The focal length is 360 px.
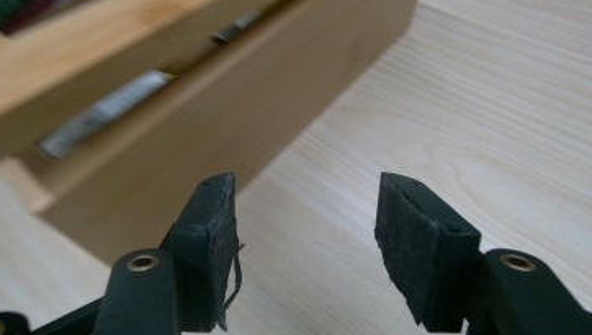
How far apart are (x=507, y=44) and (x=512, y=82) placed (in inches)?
1.41

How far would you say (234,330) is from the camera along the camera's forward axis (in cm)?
14.2

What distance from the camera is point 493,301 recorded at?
0.062m

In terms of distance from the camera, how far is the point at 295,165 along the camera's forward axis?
187 millimetres

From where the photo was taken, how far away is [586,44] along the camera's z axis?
23.8 centimetres

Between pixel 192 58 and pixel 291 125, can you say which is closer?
pixel 192 58

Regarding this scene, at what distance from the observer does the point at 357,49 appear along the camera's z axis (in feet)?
0.654

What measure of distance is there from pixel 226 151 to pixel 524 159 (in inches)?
5.98

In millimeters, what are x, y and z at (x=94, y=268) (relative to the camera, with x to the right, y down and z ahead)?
(-92, 46, 156)

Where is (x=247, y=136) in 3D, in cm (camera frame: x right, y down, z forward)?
(-2.1, -1.4, 15.6)

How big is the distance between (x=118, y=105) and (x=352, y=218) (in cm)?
11.2

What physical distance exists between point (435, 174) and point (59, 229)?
164mm

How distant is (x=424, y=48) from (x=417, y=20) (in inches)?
1.19

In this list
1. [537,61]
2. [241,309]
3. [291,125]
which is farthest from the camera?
[537,61]

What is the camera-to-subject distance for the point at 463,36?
244 millimetres

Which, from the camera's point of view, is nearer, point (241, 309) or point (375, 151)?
point (241, 309)

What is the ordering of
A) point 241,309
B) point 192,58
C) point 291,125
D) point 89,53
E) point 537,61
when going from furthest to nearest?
point 537,61, point 291,125, point 241,309, point 192,58, point 89,53

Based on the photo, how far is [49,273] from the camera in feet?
0.505

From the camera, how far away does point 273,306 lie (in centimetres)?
14.8

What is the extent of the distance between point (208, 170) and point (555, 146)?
0.587 ft

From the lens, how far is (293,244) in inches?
6.43

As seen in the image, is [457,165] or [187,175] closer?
[187,175]

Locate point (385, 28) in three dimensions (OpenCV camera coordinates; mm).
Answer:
(52, -82, 214)
